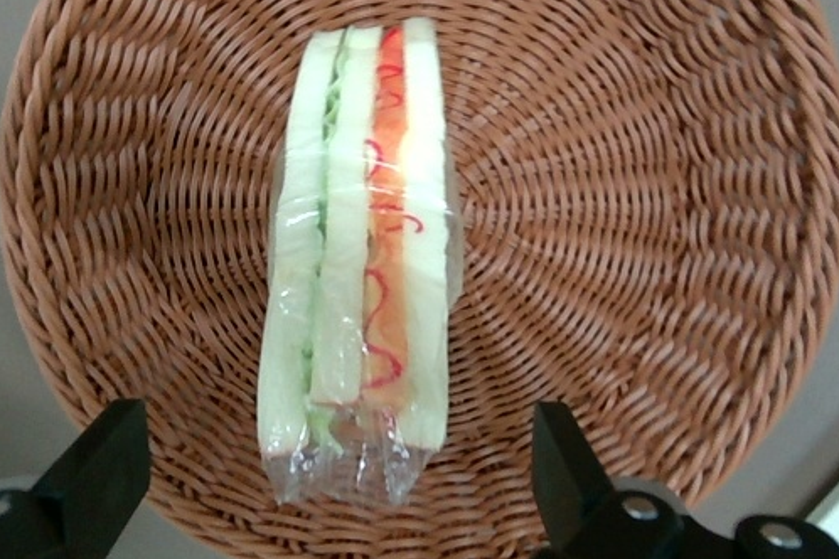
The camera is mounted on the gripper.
Q1. What forward distance along the gripper's pointing direction separates the fingertips from the round reddish-brown woven wicker basket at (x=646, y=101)?
A1. About 10.8 cm.

Q2. gripper cam: up or down to line up with the round reddish-brown woven wicker basket?
A2. Up.

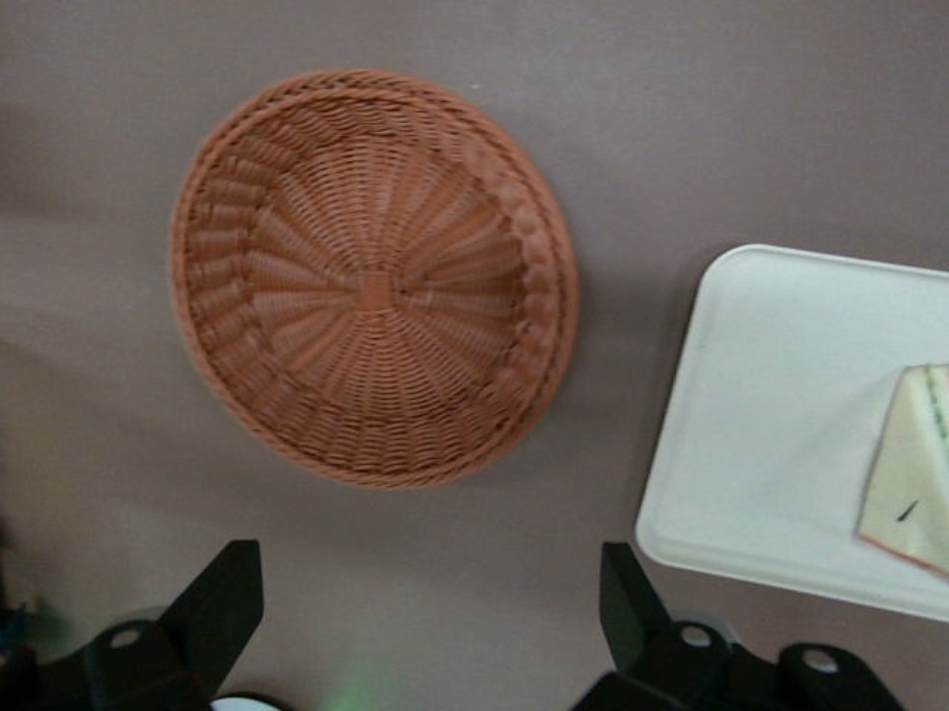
Q3. What forward distance along the gripper's pointing direction separates the fingertips from the round reddish-brown woven wicker basket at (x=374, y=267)?
A3. About 28.3 cm.

Q4. gripper cam: up or down to line up with the round reddish-brown woven wicker basket?
A4. Up.

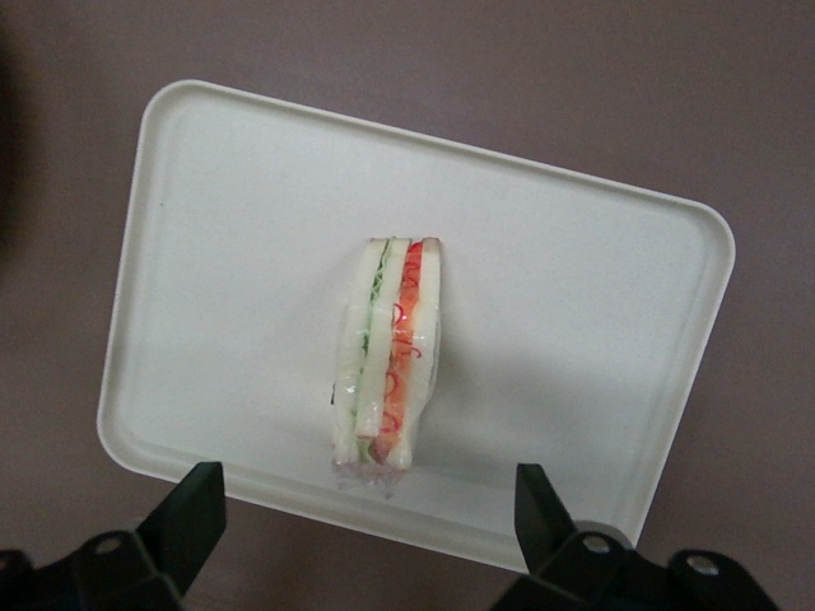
Q5. What forward distance along the gripper's pointing direction separates the fingertips from the tray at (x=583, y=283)?
A5. About 16.0 cm.

Q6. gripper cam: up or down to line up with the tray?
A6. Up.

